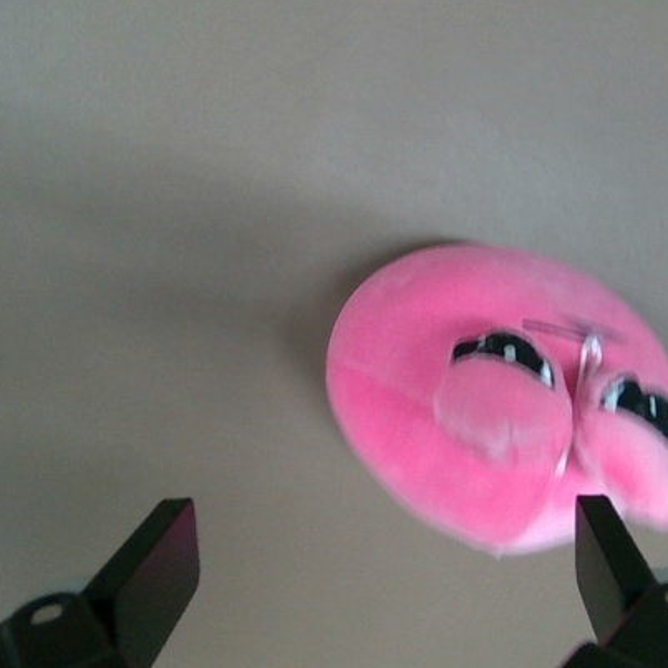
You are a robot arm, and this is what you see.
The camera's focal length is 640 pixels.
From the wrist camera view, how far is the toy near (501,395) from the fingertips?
Approximately 65 mm
